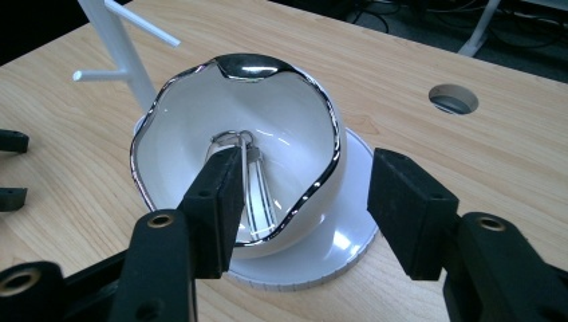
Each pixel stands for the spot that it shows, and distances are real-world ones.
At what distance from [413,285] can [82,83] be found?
1.431ft

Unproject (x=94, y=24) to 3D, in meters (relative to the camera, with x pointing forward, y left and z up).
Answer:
(0.207, 0.136, 0.097)

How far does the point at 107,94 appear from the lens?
360 mm

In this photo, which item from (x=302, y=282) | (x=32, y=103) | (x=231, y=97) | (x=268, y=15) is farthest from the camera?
(x=268, y=15)

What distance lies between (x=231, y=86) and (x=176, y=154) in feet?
0.219

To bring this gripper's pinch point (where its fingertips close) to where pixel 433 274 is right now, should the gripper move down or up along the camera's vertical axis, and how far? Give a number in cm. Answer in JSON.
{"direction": "down", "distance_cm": 2.5}

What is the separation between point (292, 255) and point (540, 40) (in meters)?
1.914

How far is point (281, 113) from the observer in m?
0.220

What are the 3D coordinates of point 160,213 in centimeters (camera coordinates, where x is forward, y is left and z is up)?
(7.1, 3.0, -1.3)

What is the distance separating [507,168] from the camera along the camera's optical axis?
0.838 feet

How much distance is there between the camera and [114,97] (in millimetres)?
355

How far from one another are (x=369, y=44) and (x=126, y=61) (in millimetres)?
291

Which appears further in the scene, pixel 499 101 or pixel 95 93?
pixel 95 93

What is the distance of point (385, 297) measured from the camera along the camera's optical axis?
20.0cm

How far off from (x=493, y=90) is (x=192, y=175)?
32.6 cm

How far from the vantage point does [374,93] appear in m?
0.326

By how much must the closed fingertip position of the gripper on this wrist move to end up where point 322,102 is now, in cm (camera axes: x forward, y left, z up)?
(6.0, -1.4, 4.1)

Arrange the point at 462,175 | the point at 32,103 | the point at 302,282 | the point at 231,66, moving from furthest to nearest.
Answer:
the point at 32,103 → the point at 462,175 → the point at 302,282 → the point at 231,66

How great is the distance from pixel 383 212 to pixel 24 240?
29.9 centimetres

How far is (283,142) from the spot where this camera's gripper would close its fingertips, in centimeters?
12.2

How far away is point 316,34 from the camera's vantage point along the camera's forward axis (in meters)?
0.407

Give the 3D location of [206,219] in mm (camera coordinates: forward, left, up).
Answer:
(74, 19, -15)

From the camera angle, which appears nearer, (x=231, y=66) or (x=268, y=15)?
(x=231, y=66)

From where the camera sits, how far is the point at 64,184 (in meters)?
0.280

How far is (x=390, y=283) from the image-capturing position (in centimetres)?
20.5

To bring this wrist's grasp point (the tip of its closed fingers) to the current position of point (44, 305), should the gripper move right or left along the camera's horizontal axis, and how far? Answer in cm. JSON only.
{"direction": "left", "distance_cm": 5.3}

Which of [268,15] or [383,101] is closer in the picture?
[383,101]
